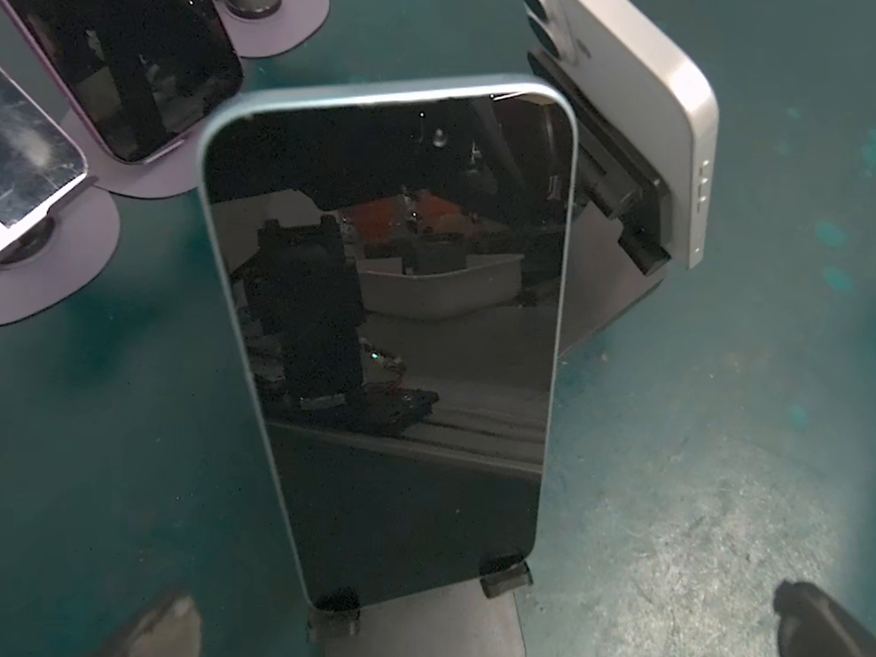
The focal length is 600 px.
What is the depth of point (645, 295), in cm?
30.3
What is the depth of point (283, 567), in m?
0.23
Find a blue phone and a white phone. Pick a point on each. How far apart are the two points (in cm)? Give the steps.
Blue phone: at (387, 201), depth ≈ 11.5 cm
White phone: at (629, 68), depth ≈ 14.0 cm
Offset in the image plane ≈ 6.2 cm
Depth offset = 14.0 - 11.5 = 2.5 cm
Straight-line distance = sqrt(offset in the image plane^2 + depth offset^2) = sqrt(6.2^2 + 2.5^2) = 6.7 cm
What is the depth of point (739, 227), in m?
0.33
